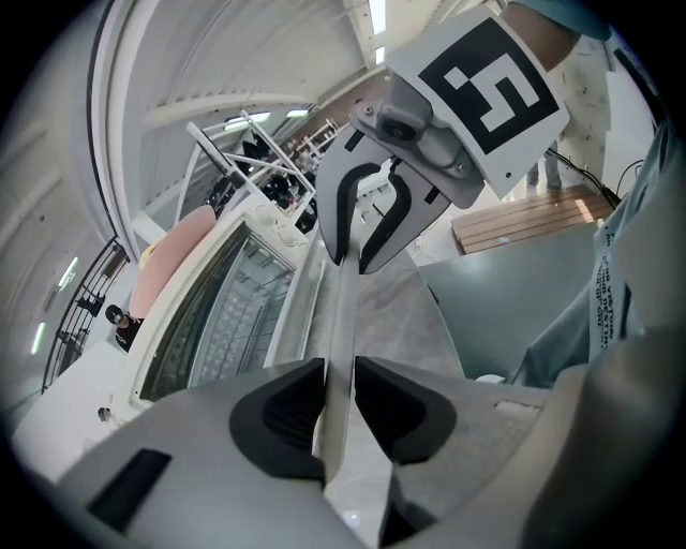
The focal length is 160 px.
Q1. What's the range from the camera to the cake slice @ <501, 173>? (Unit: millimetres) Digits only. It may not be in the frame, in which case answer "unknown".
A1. unknown

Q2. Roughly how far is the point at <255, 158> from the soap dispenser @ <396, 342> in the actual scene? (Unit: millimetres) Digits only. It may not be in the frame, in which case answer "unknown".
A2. unknown

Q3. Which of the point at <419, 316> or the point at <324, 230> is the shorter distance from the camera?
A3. point at <324, 230>

